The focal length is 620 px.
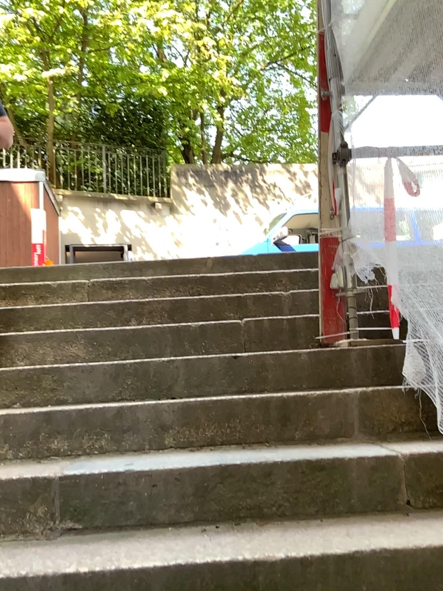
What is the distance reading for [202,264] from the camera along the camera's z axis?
3904mm

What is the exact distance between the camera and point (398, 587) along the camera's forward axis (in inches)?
57.1

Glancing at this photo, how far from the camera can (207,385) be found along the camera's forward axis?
2472mm

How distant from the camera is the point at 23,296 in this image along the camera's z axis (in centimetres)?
334

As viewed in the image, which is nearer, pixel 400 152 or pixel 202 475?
pixel 202 475

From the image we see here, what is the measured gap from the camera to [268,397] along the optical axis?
2263mm

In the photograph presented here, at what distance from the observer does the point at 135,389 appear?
2440 mm

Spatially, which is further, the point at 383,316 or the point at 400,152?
the point at 383,316

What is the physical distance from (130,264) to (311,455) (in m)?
2.30

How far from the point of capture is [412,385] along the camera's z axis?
216cm

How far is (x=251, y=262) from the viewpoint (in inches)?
153

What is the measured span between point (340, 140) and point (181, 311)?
1.15 meters

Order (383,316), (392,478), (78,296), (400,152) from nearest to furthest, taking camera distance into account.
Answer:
(392,478) → (400,152) → (383,316) → (78,296)

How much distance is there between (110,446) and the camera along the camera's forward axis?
211 centimetres

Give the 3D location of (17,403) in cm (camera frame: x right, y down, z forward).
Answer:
(-78, 41, 236)

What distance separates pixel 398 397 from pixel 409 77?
110 centimetres

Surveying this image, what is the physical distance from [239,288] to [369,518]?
6.16ft

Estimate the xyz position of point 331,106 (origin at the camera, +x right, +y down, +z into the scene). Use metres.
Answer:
(0.52, -0.89, 2.92)

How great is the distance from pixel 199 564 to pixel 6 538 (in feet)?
1.98

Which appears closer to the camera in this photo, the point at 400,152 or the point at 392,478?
the point at 392,478

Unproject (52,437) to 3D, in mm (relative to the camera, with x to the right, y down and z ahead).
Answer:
(-587, 494, 2150)

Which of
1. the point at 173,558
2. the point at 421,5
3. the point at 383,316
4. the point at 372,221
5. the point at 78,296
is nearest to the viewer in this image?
the point at 173,558

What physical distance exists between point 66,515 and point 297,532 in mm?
665
